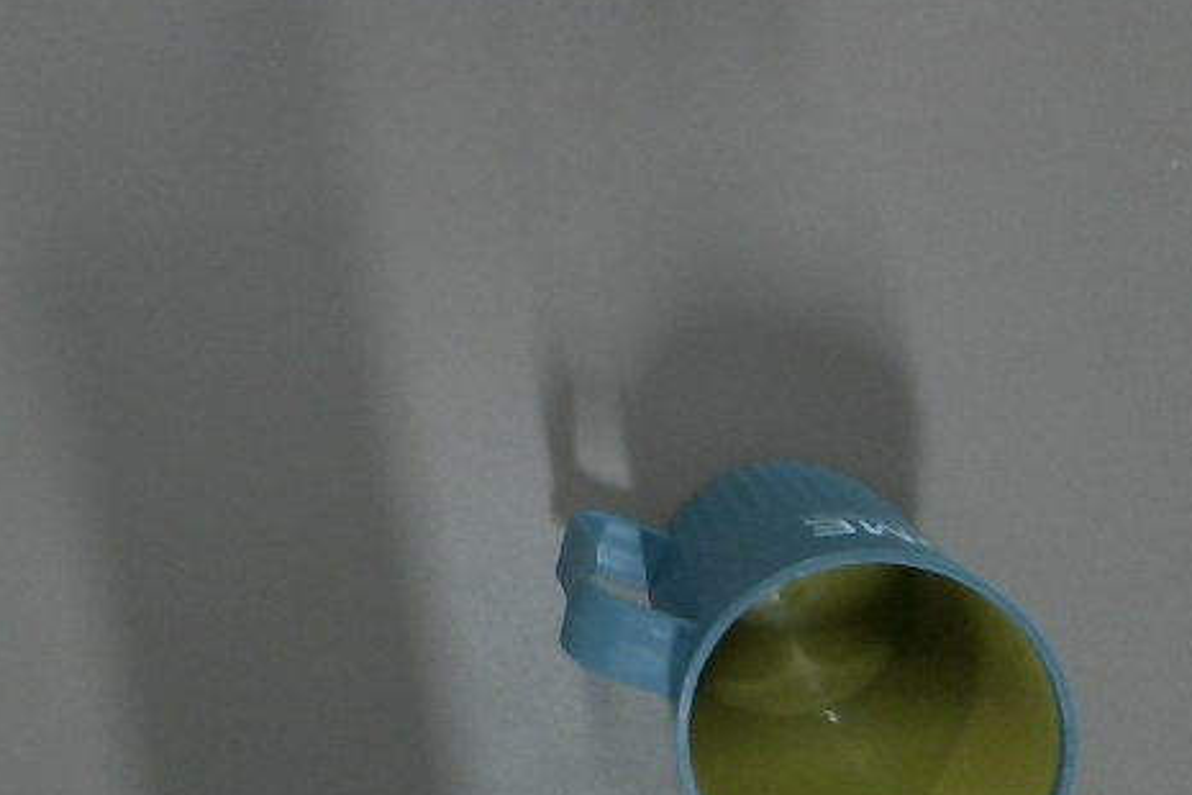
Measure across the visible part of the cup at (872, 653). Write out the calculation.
Real span ≈ 10.2 cm
Edges: (567, 653), (1052, 653)
Span in pixels = 1052 - 567 = 485 px
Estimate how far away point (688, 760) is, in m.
0.252
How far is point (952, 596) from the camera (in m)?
0.293
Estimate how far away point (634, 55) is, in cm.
34.2
